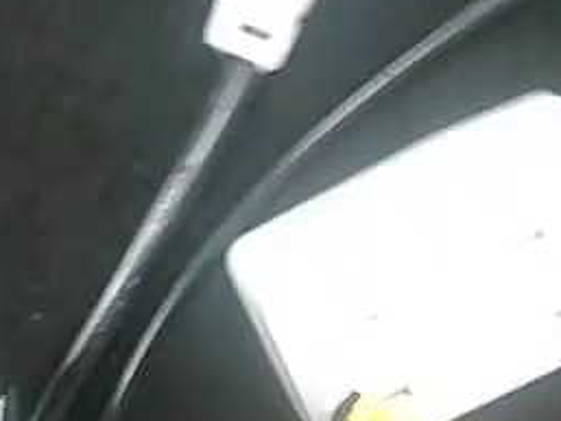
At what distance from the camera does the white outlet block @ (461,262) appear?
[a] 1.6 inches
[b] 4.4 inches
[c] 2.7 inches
b

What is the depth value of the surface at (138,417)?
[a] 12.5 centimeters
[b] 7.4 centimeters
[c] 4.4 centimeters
a

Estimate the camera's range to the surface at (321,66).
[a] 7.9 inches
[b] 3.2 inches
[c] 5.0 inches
c

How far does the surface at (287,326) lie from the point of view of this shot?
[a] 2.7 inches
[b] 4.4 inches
b

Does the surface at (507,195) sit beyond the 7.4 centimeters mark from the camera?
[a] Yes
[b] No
a

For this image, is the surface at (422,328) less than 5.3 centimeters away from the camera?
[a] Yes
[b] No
b

